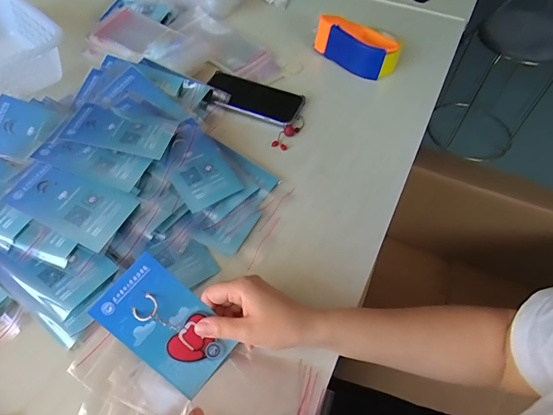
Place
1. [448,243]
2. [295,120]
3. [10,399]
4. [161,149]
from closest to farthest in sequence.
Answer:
[10,399] < [161,149] < [295,120] < [448,243]

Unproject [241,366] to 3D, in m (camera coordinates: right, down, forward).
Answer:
(-0.037, 0.168, 0.399)

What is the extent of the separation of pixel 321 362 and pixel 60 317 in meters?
0.28

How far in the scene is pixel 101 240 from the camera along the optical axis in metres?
0.43

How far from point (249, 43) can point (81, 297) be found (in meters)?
0.55

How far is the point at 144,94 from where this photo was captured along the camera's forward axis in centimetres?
56.9

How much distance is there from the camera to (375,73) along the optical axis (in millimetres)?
687

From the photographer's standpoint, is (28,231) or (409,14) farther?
(409,14)

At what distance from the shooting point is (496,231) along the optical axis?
1.11 metres

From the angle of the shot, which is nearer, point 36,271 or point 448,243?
point 36,271

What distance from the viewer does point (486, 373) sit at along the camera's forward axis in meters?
0.39

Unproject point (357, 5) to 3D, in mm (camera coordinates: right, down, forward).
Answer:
(190, -475, 921)

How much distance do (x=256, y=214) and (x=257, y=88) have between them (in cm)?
27.6

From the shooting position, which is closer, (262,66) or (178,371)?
(178,371)

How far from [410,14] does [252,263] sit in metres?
0.72

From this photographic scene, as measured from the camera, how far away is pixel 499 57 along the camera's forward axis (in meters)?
1.25

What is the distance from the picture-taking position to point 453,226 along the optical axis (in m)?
1.15

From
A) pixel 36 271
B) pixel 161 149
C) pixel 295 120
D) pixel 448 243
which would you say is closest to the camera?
pixel 36 271

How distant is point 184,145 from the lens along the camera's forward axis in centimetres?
52.6

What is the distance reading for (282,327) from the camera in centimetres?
35.9

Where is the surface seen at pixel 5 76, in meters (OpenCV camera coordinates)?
(-0.437, -0.211, 0.608)

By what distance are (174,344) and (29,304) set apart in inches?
6.92

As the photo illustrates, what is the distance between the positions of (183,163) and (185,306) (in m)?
0.20
